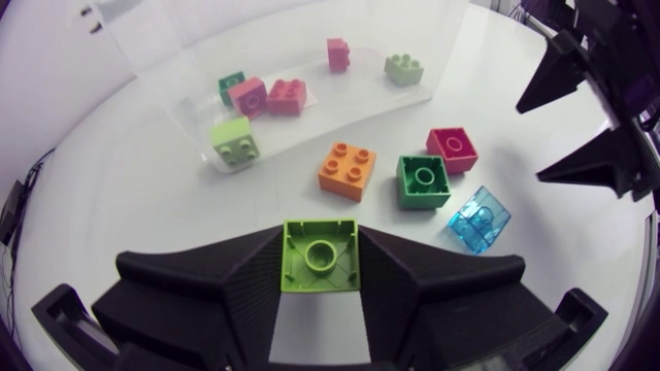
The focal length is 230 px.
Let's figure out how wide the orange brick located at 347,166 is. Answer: 3.1cm, roughly.
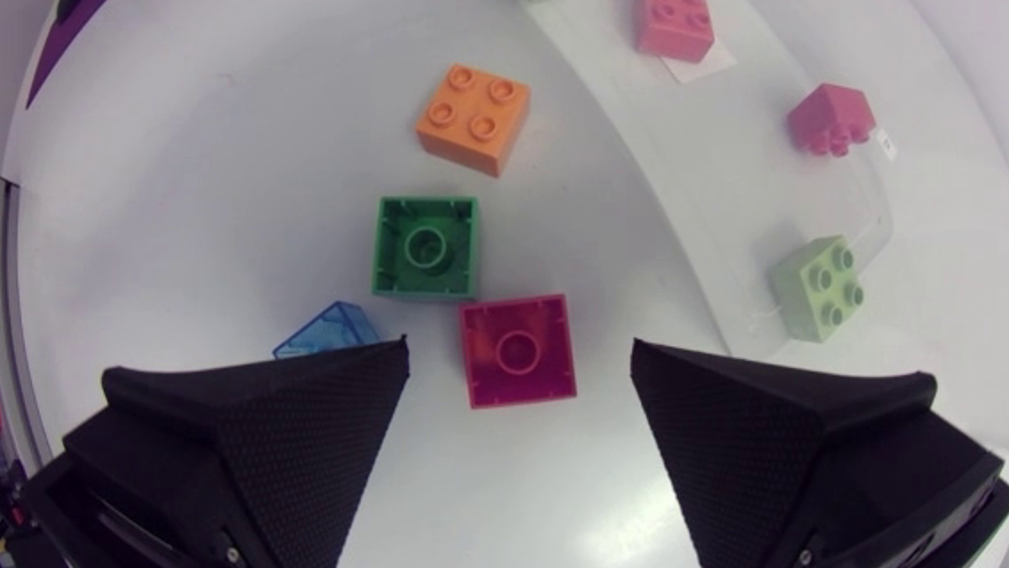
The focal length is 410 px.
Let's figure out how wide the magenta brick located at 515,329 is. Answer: 3.2cm, roughly.
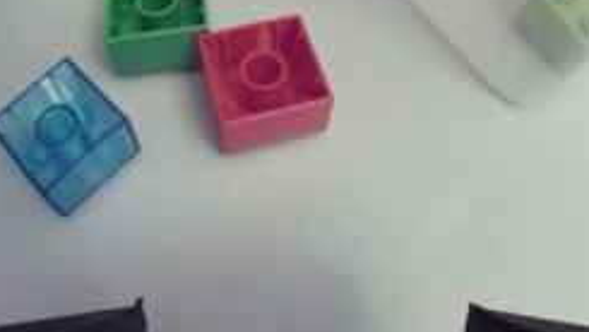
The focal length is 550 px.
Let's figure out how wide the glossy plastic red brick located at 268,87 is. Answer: 3.3cm, roughly.
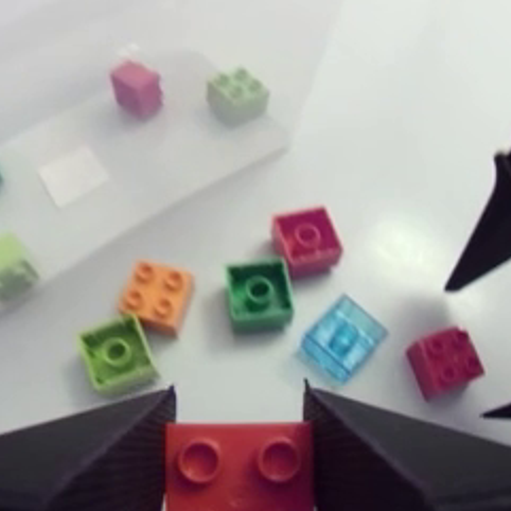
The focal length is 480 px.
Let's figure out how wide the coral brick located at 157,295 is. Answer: 3.4cm, roughly.
